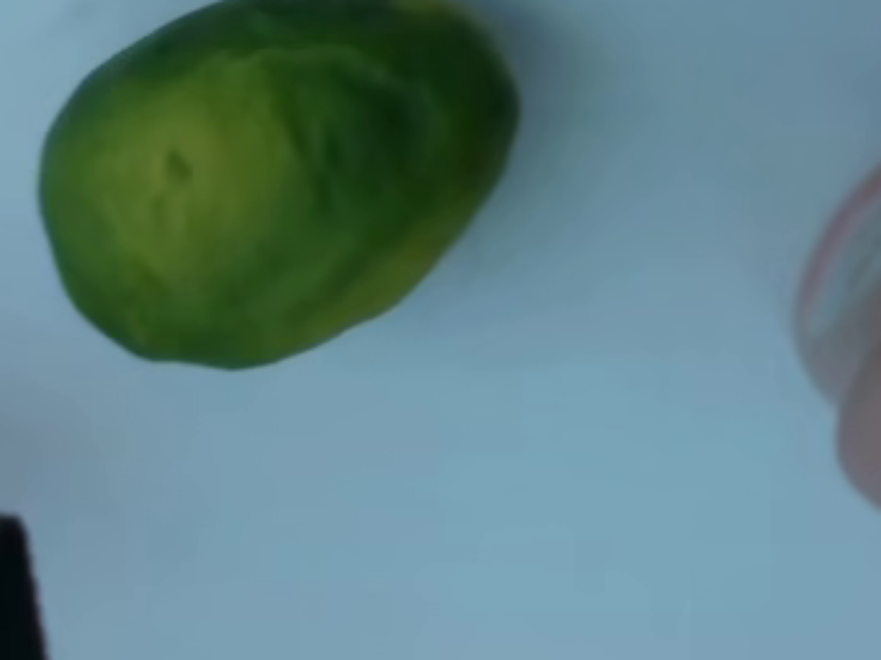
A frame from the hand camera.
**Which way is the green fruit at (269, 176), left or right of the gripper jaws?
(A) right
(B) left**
(B) left

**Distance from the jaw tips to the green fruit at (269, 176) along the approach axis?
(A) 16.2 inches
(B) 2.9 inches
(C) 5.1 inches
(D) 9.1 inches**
(C) 5.1 inches

